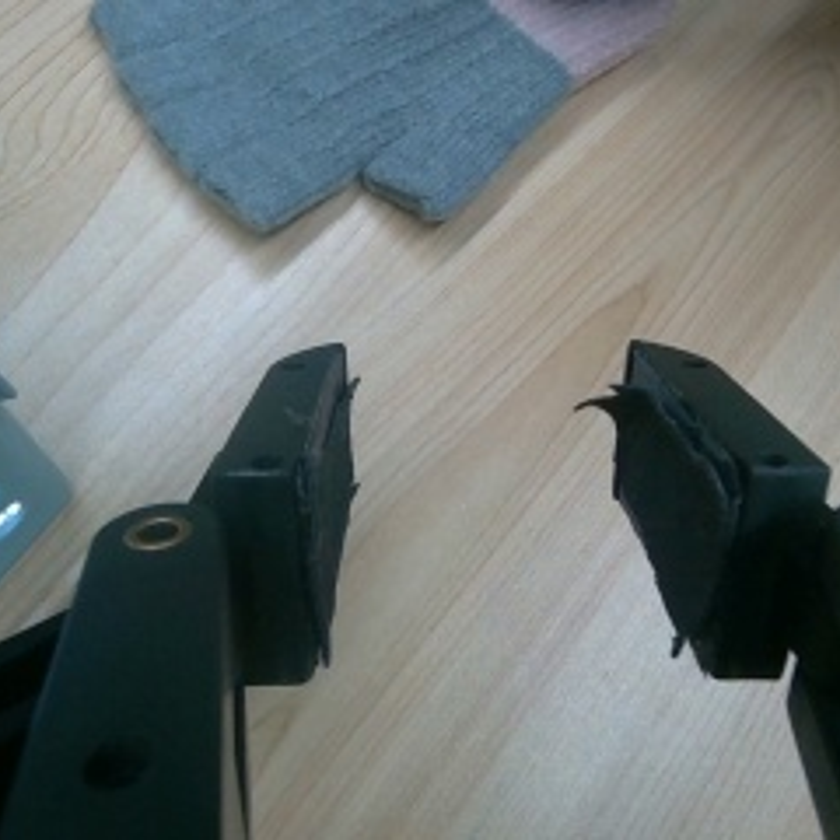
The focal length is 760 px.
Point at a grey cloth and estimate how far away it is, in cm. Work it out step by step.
Position in the image: (299, 96)
Edges: (145, 115), (547, 115)
Span in pixels = 547 - 145 = 402 px
Physical span ≈ 11.2 cm
Depth = focal length · physical span / span in pixels = 760 · 11.2 / 402 = 21.2 cm
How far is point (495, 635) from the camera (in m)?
0.175
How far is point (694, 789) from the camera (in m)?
0.170
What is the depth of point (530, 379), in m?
0.199
